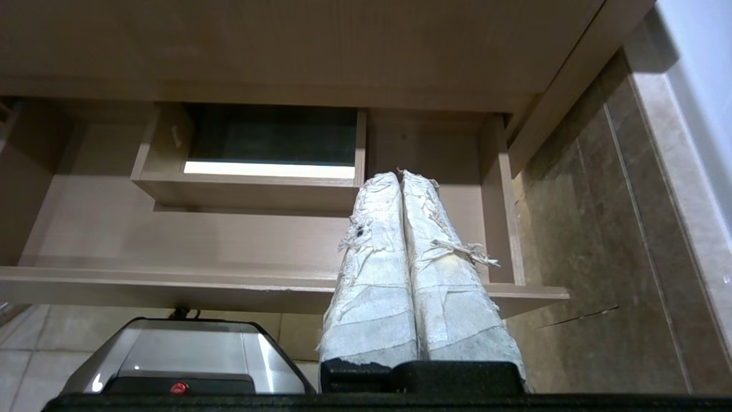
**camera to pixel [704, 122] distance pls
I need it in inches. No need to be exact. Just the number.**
17

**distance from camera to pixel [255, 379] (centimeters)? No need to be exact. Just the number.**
60

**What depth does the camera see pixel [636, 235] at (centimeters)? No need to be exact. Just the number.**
46

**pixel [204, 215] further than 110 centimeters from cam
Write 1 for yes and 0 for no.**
0

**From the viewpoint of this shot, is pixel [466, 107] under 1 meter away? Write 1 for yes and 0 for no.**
1

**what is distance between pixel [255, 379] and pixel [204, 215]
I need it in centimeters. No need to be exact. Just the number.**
31

